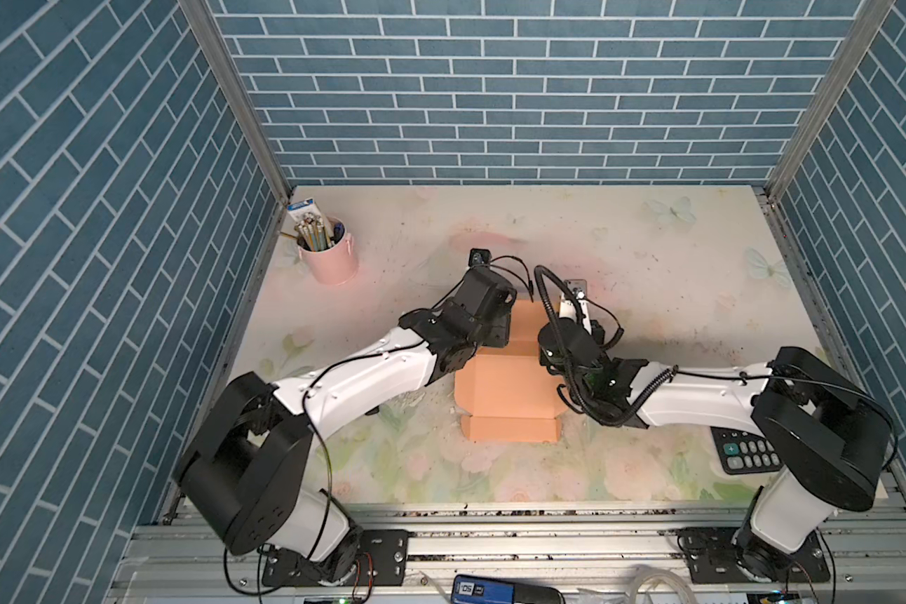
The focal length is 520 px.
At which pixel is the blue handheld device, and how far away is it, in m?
(473, 593), 0.692 m
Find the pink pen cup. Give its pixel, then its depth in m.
(338, 264), 1.042 m
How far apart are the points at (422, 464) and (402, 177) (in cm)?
66.6
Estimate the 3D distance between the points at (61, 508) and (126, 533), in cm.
15.4
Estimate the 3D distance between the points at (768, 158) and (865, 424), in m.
0.860
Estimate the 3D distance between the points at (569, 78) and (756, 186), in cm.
57.2
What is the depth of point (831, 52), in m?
1.008
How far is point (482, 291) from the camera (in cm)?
66.0
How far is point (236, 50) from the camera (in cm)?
99.2
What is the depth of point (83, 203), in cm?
68.1
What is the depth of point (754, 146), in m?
1.184
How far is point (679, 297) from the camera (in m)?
1.046
